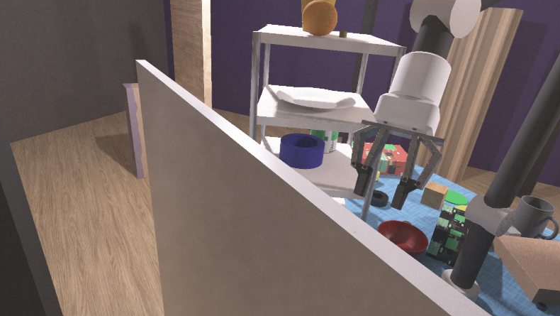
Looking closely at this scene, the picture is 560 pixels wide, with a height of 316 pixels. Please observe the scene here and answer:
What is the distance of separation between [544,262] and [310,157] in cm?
58.0

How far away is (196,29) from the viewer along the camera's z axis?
1818 mm

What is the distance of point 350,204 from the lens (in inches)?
36.51

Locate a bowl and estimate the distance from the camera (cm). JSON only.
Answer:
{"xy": [405, 236], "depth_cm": 78.0}

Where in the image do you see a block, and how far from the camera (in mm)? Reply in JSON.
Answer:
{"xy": [434, 195], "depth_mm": 926}

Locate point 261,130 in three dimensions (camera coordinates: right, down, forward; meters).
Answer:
(-0.049, -0.078, 0.900)

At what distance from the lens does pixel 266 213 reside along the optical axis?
0.325 m

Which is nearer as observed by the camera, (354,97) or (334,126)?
(334,126)

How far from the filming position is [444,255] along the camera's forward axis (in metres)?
0.718

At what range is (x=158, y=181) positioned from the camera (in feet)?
2.519

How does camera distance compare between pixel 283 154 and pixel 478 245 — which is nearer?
pixel 478 245

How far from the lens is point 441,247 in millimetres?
716

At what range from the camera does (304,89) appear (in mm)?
776

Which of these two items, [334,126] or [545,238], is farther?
[545,238]

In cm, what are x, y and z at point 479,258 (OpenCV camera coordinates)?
(37.4, 18.8, 57.8)

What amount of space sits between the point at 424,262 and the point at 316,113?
430mm

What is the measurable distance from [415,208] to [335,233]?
0.789 metres

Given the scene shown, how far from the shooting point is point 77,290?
5.113ft

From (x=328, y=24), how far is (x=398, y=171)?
709 mm
